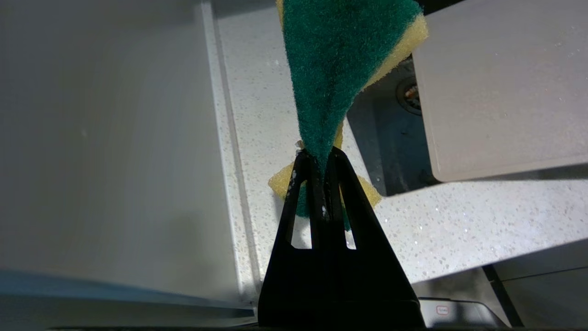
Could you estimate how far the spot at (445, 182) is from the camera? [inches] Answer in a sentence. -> The spot at (445, 182) is at a depth of 14.3 in.
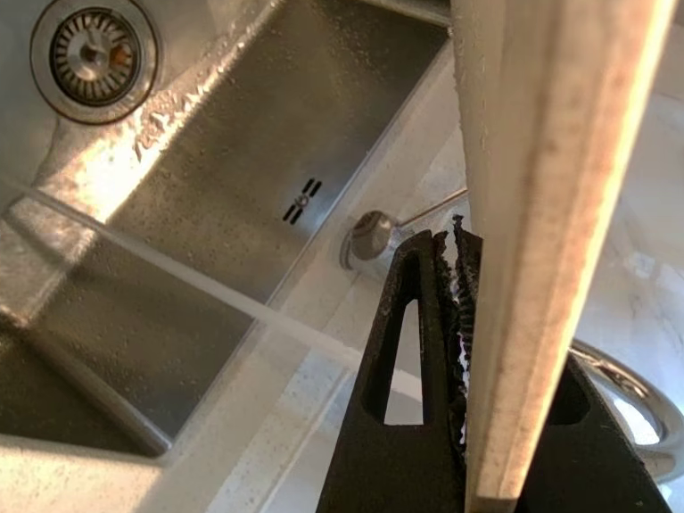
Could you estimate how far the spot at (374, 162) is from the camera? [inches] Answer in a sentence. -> The spot at (374, 162) is at a depth of 21.6 in.
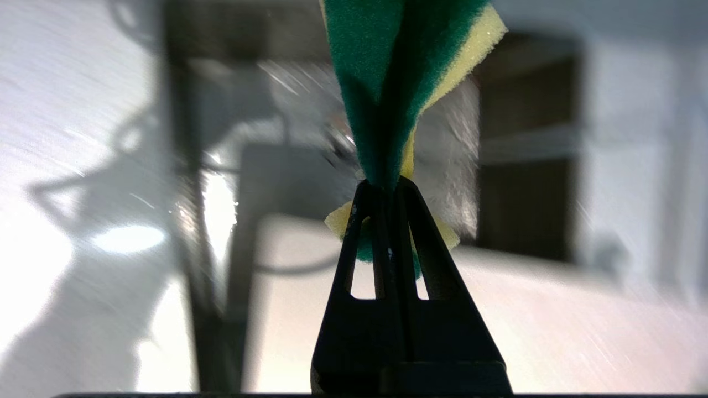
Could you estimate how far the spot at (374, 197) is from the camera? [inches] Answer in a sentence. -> The spot at (374, 197) is at a depth of 4.6 in.
